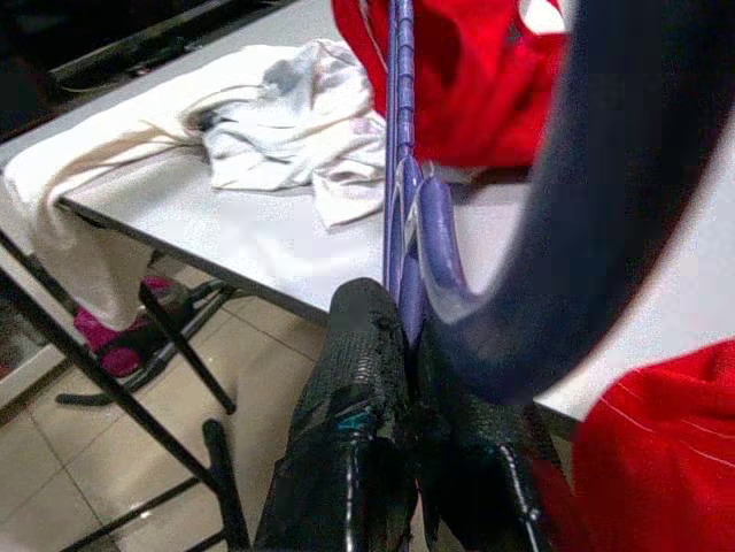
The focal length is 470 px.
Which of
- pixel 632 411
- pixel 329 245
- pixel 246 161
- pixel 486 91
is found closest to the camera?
pixel 632 411

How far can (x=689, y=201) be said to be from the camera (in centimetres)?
6.3

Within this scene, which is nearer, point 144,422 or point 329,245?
point 329,245

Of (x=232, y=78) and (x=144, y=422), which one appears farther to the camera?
(x=144, y=422)

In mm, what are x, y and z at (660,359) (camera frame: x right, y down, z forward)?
(113, 33, 179)

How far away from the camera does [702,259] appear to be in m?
0.207

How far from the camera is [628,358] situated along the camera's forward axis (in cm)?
18.3

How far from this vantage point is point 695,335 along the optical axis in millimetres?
181

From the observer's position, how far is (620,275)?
63mm

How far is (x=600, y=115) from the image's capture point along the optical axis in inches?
2.37

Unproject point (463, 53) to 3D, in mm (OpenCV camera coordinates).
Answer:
(47, -108, 227)

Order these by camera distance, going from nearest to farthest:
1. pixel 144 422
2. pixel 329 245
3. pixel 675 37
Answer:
1. pixel 675 37
2. pixel 329 245
3. pixel 144 422

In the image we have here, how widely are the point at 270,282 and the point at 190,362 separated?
81.2 centimetres

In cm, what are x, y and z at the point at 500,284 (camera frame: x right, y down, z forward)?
(2.0, 0.2, 7.0)

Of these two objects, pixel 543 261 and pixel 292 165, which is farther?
pixel 292 165

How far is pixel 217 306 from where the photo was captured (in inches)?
55.61

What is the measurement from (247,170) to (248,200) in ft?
0.102

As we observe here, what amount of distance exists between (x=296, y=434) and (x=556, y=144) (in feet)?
0.174

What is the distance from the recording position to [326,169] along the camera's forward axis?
33.2cm

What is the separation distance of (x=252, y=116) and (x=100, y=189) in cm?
19.3

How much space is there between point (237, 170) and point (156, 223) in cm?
8.2

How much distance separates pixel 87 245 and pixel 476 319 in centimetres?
60.5

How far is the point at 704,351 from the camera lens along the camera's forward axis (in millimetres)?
154
